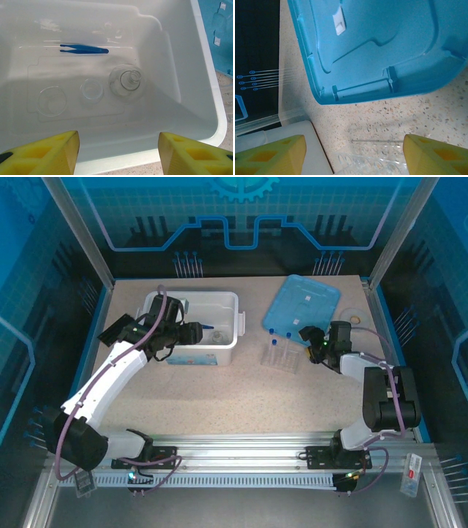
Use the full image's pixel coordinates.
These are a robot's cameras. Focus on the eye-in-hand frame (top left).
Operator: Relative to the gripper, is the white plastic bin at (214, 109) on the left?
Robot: no
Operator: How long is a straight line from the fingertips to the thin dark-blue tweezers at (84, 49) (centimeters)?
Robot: approx. 26.3 centimeters
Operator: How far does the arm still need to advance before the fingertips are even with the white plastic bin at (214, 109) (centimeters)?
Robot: approx. 7.2 centimeters
